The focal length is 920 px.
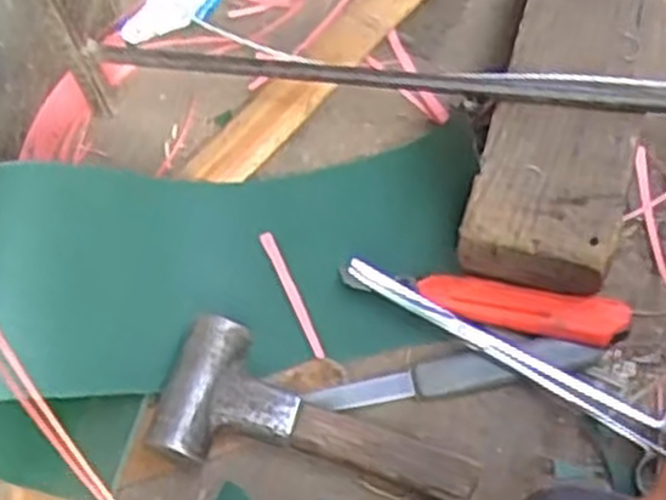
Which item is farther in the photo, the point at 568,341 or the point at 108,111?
the point at 108,111

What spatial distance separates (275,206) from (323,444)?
182 mm

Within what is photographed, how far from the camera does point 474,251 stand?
592 millimetres

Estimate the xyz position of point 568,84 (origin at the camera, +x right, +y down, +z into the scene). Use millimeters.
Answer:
(154, -109, 603)

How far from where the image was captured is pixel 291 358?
611 millimetres

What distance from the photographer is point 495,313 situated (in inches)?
23.46

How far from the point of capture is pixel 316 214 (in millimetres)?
656

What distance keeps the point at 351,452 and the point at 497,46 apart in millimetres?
348

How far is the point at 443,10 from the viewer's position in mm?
728

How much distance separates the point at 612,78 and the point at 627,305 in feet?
0.487

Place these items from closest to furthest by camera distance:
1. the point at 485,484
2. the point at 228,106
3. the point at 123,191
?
the point at 485,484
the point at 123,191
the point at 228,106

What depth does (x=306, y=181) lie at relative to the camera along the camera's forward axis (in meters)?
0.667

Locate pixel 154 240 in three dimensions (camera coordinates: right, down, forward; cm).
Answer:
(-12.0, -0.6, 62.4)

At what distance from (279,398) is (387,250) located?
134 millimetres

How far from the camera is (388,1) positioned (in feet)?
2.376

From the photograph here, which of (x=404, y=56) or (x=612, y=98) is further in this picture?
(x=404, y=56)

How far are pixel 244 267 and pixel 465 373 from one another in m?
0.169

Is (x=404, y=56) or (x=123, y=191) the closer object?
(x=123, y=191)

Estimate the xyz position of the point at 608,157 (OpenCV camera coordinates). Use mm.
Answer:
(176, -59, 588)

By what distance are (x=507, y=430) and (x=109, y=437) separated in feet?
0.825

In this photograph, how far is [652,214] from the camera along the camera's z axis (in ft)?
2.111

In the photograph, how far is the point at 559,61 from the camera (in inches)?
24.61

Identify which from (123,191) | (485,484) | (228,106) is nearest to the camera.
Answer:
(485,484)
